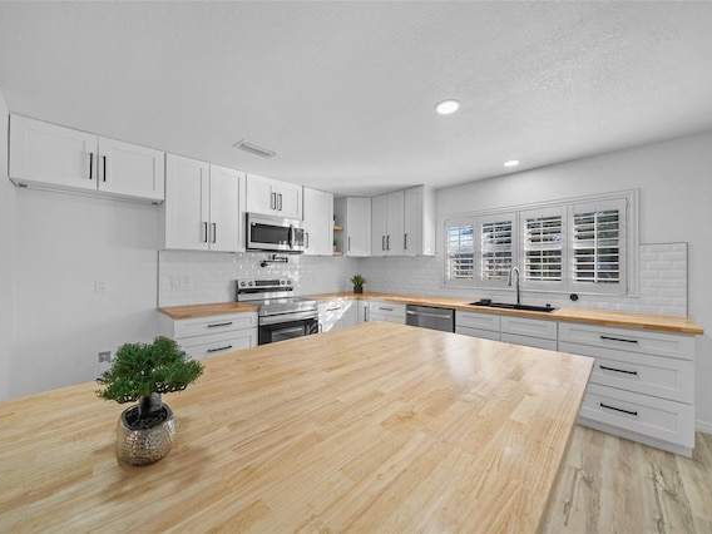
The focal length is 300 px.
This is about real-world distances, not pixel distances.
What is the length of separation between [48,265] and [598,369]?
459 cm

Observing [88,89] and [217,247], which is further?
[217,247]

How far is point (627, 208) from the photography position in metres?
2.68

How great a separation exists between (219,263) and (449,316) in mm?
2674

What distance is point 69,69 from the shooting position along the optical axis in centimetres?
169

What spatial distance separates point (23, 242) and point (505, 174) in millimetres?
4601

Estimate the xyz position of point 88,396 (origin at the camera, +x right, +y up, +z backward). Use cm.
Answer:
(-80, -39, -92)

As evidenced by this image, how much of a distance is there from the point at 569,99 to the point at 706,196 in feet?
5.25

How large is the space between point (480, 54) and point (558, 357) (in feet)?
5.04

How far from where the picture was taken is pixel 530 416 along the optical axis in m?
0.81

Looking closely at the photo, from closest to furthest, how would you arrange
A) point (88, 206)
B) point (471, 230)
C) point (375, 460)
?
point (375, 460) < point (88, 206) < point (471, 230)

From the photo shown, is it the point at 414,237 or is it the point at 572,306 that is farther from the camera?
the point at 414,237

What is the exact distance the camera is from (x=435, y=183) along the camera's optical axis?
383cm

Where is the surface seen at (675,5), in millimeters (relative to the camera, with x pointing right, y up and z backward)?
(1356, 1109, -1239)

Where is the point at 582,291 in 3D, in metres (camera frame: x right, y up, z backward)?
(2.25, -0.24, -2.92)

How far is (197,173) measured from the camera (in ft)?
9.98

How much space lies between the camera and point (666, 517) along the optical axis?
61.5 inches

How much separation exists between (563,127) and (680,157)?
3.76 ft

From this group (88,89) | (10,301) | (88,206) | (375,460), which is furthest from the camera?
(88,206)

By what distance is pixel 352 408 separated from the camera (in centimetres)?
87

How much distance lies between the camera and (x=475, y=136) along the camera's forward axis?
2429 millimetres

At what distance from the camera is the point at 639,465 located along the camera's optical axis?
6.46 ft

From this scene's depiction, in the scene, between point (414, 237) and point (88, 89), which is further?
point (414, 237)
